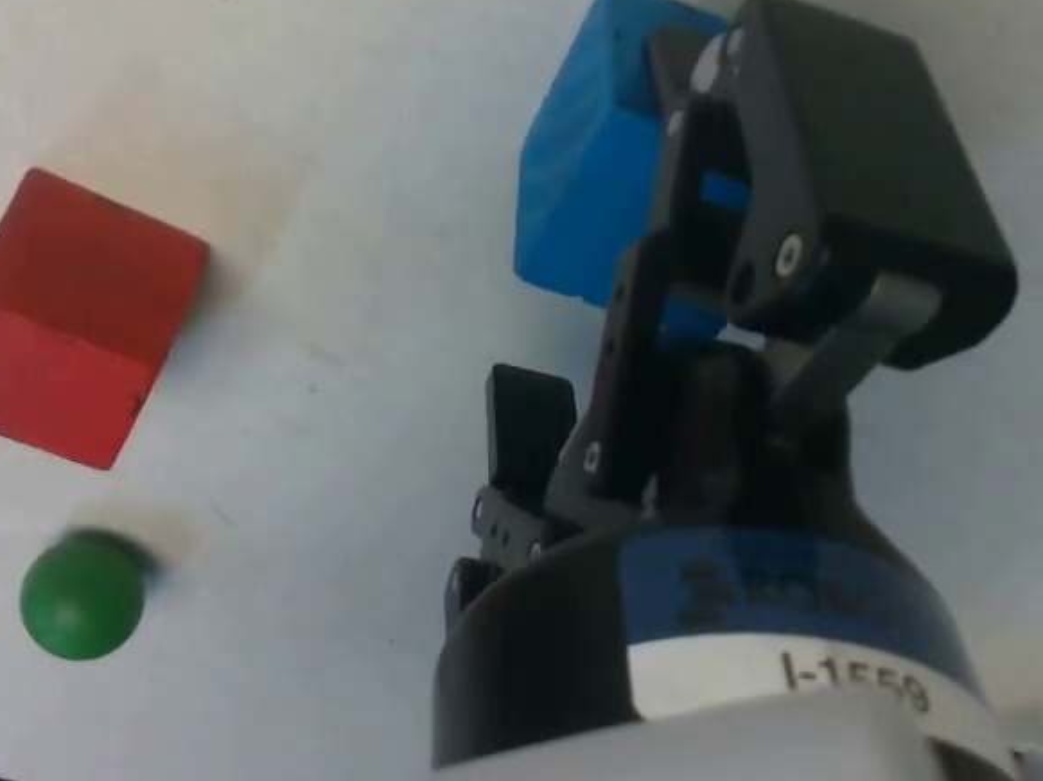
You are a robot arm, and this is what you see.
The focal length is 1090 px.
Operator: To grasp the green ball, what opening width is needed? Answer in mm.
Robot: 42
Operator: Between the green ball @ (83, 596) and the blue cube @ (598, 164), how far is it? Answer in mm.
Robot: 263
